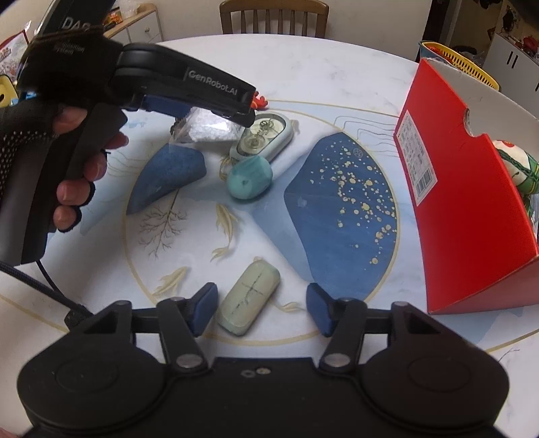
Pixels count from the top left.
Query: If only the right half of the picture were kept, would the part of the red box at (468,216) be cropped out?
Result: no
Query: If every pixel's y were replaced by height minus y, which side would the red box at (468,216) land on, left or right?
Result: right
